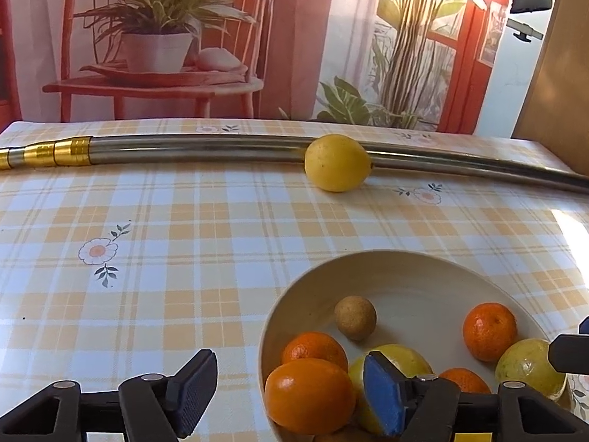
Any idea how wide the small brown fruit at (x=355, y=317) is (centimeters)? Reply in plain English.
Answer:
2.8 cm or so.
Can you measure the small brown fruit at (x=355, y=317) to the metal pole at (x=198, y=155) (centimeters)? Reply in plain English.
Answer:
24.3 cm or so.
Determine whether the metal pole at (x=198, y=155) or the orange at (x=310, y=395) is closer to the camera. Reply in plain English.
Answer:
That's the orange.
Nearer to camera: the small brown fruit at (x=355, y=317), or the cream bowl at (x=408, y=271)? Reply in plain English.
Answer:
the small brown fruit
